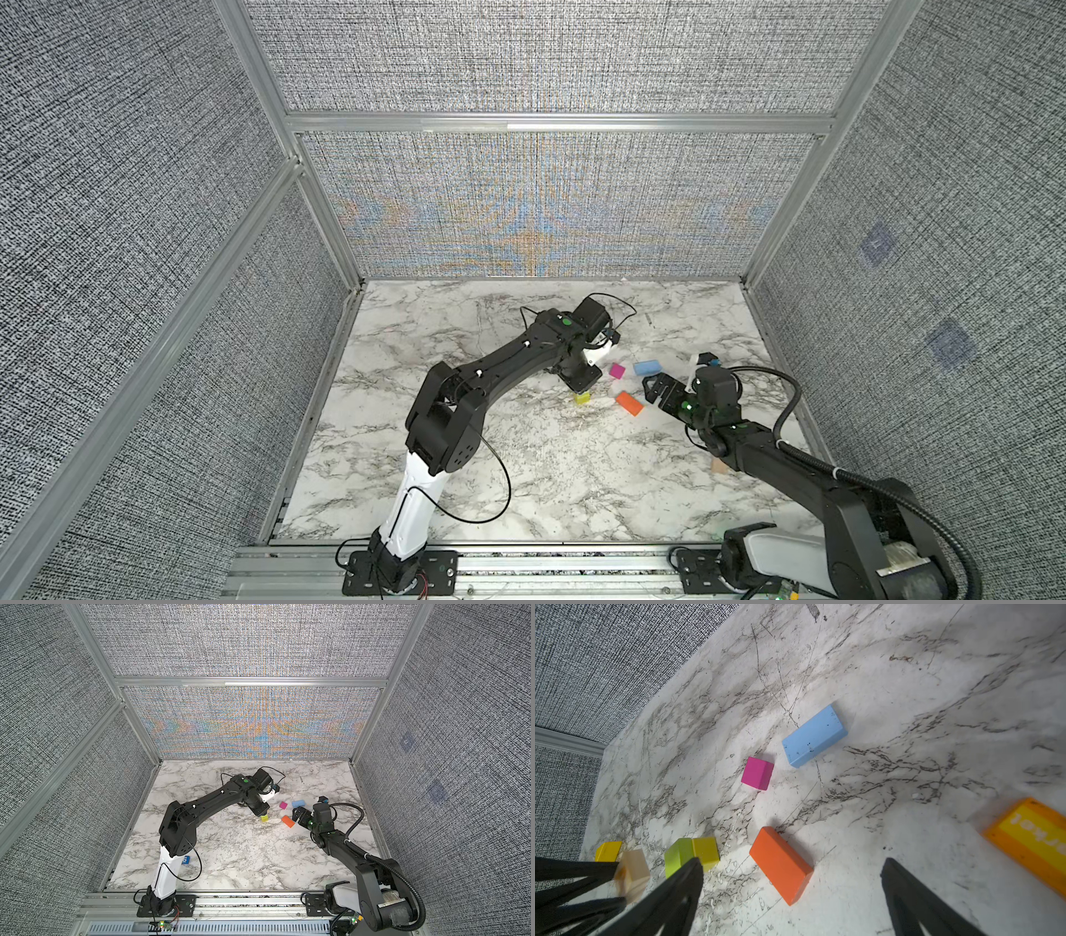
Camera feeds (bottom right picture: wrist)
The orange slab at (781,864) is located 7.5 centimetres from the end effector's fingertips.
